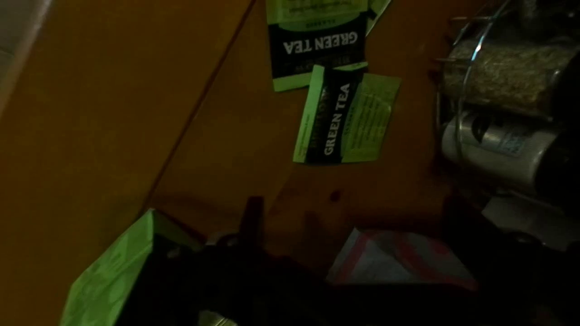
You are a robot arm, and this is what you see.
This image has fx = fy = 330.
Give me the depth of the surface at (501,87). About 20.6 cm.
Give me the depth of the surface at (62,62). About 16.9 cm.
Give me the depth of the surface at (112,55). About 17.6 cm.
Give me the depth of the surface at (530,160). About 20.6 cm.
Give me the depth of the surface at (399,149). About 27.9 cm.
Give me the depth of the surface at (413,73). About 25.4 cm.
